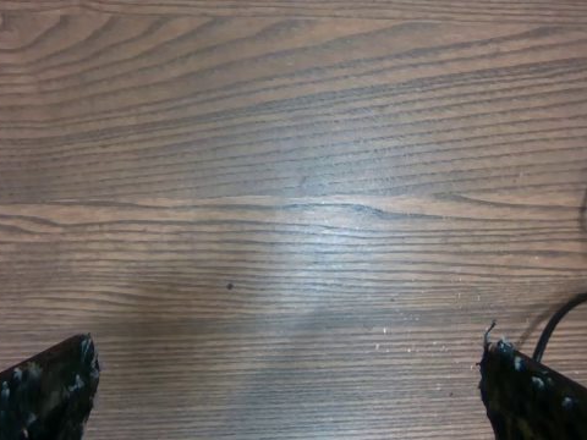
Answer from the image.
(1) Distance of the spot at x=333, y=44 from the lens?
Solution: 26.3 cm
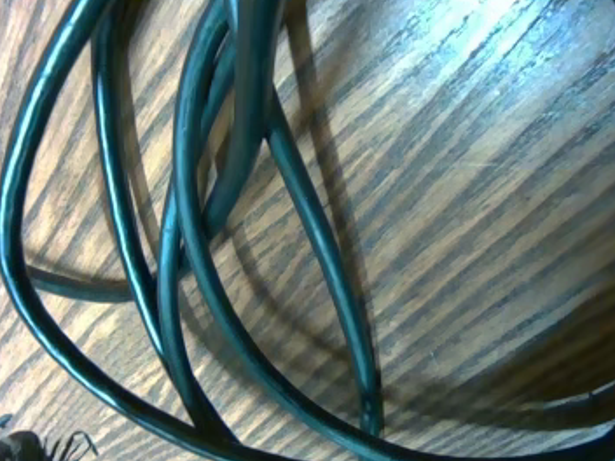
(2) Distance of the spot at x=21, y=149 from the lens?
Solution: 11.1 cm
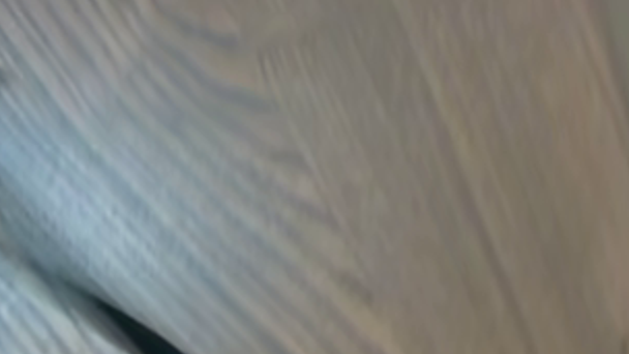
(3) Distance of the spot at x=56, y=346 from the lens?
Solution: 24.8 cm
